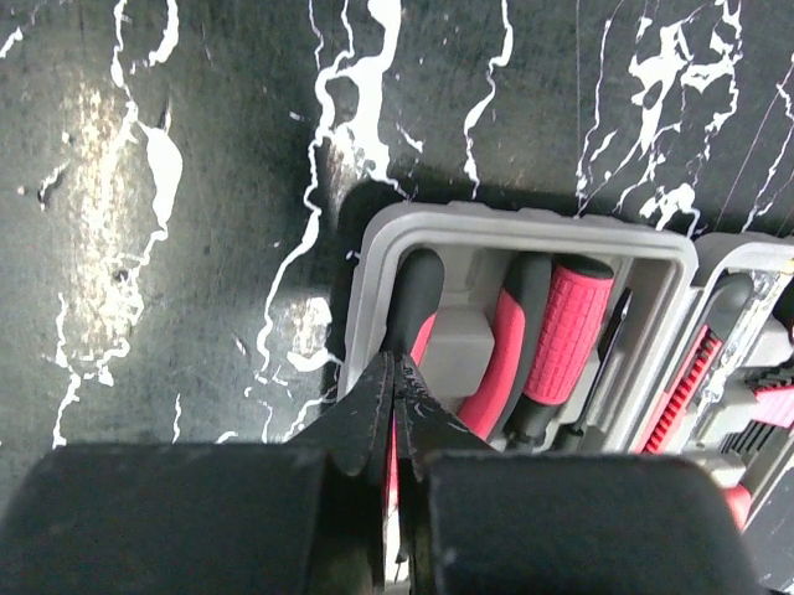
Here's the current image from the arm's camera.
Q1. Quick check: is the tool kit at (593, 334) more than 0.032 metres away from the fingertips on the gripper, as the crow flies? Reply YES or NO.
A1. YES

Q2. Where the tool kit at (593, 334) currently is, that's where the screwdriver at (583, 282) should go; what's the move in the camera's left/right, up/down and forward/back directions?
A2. right 0.007 metres, down 0.018 metres, forward 0.010 metres

